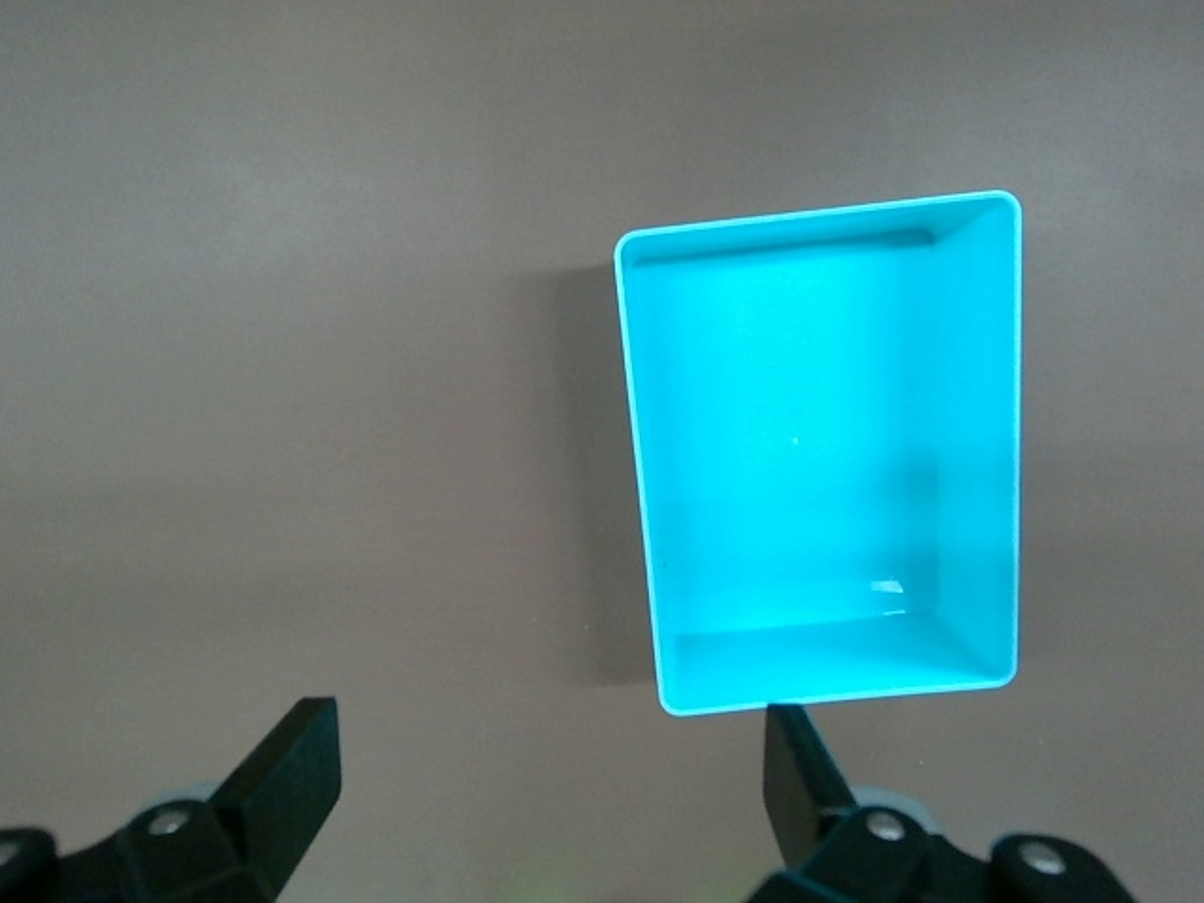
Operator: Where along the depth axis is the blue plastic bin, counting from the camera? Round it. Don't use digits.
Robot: Fifty-five centimetres
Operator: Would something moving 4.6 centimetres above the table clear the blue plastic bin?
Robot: No
